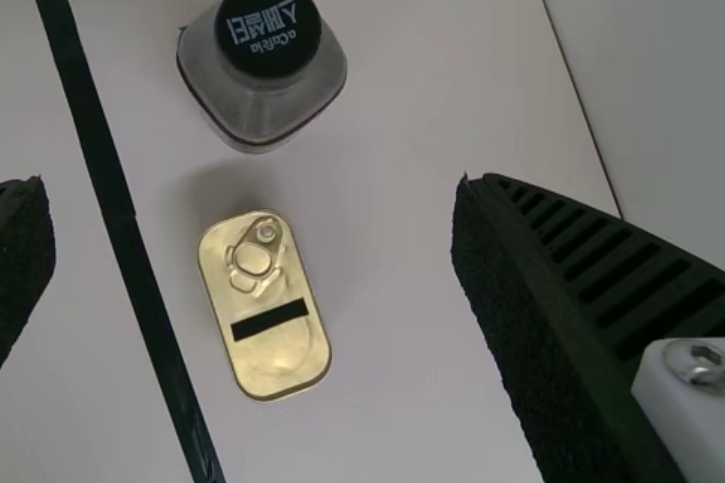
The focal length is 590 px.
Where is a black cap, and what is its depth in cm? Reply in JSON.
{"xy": [266, 21], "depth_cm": 21.3}
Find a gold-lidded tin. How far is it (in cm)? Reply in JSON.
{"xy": [250, 260], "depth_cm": 32.3}
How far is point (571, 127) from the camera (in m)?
0.396
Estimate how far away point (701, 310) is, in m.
0.073
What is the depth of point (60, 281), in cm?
35.6
